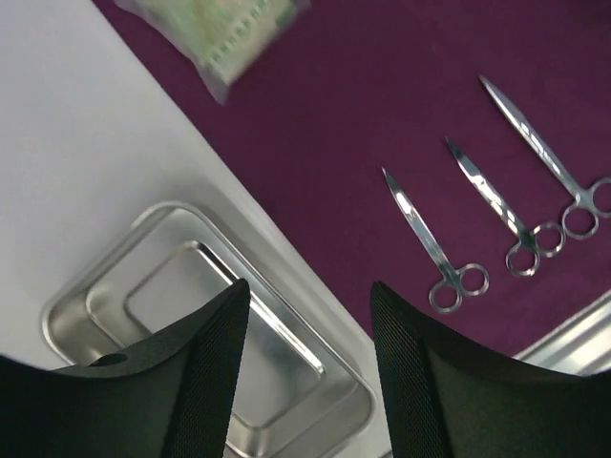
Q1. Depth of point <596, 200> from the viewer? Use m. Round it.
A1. 0.30 metres.

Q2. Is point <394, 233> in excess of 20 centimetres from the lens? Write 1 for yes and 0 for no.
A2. 1

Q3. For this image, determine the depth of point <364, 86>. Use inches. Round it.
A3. 11 inches.

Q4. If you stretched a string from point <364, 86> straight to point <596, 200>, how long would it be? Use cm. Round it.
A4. 21 centimetres.

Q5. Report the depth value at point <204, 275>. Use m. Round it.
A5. 0.31 metres.

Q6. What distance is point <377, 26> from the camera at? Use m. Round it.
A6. 0.27 metres.

